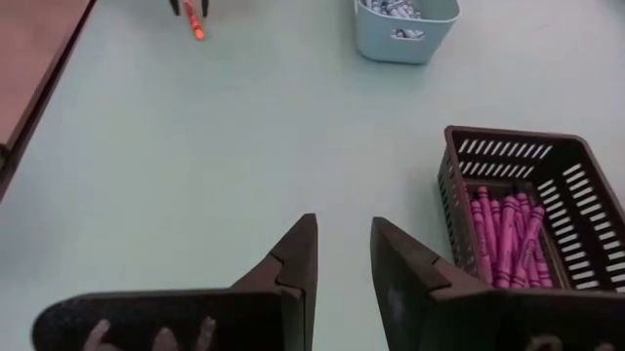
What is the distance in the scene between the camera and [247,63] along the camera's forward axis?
33.6 centimetres

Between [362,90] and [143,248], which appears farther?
[362,90]

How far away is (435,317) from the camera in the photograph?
2.40 inches

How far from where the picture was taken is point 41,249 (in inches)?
8.74

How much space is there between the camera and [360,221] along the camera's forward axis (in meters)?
0.254

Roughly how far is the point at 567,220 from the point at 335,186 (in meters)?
0.182

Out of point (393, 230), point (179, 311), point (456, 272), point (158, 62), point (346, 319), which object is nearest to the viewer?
point (179, 311)

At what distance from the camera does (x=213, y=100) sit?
305 millimetres

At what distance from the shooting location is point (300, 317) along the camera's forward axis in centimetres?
6.5

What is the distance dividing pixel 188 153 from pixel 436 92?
0.256m

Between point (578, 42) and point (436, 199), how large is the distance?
334 mm

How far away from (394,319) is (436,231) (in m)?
0.189

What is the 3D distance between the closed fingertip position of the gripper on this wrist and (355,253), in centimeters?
13.8

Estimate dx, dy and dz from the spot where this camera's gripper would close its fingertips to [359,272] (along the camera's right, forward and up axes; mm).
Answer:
(22, 124, -52)

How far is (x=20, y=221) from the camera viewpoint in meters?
0.230

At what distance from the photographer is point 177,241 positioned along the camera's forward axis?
0.233 metres

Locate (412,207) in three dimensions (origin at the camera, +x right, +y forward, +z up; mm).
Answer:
(81, 265, -25)

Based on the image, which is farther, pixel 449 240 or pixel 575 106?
pixel 575 106

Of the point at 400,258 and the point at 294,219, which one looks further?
the point at 294,219

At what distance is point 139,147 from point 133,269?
106 mm

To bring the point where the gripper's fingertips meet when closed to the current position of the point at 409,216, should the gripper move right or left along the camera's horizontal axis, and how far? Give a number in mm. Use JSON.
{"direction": "right", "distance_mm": 66}

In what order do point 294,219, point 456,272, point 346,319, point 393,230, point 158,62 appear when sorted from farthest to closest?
point 158,62, point 294,219, point 346,319, point 393,230, point 456,272

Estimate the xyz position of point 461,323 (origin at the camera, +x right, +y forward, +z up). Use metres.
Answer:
(0.024, 0.052, -0.024)

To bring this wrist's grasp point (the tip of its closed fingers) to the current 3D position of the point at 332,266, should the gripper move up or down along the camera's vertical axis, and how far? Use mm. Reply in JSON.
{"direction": "down", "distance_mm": 48}

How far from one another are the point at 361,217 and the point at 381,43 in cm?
19.5

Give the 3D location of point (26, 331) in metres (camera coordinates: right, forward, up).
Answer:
(-0.180, 0.196, -0.097)

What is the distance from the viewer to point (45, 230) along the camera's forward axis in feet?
0.750
